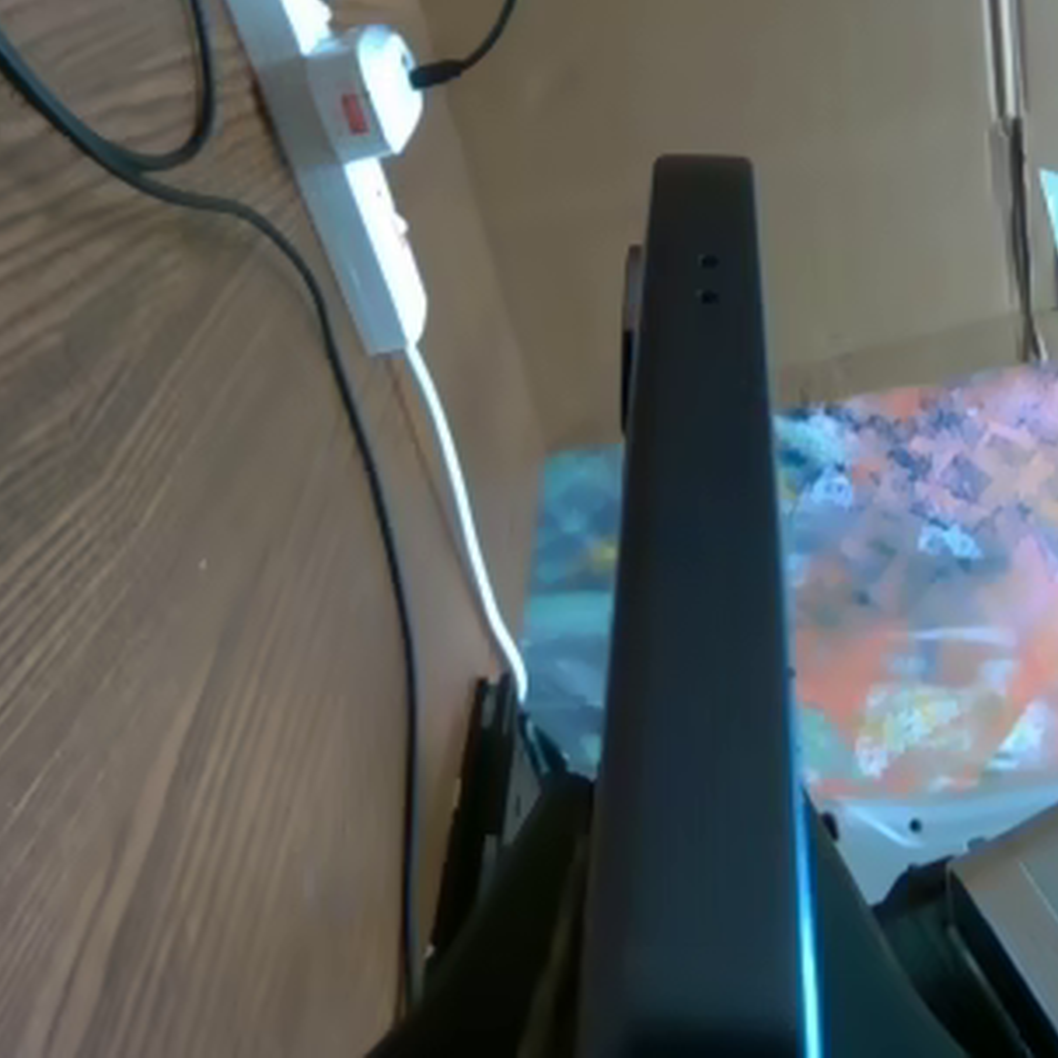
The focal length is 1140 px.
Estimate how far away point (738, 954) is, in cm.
6.1
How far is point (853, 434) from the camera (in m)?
1.06
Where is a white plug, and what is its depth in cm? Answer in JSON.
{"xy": [343, 103], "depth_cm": 48.3}
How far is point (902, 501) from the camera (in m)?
1.10
